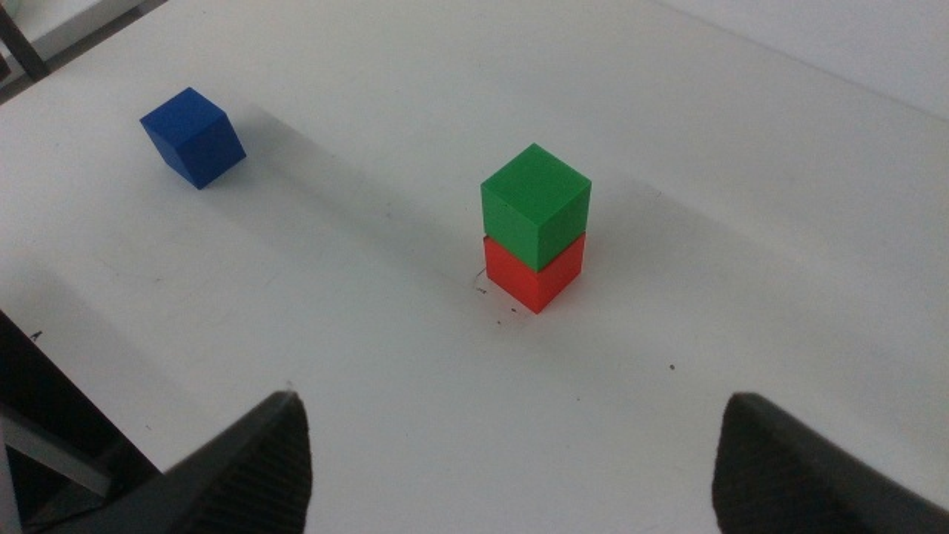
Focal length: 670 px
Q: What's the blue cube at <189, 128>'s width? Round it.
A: 6 cm
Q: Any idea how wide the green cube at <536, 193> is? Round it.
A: 7 cm
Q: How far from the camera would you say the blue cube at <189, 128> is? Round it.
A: 55 cm
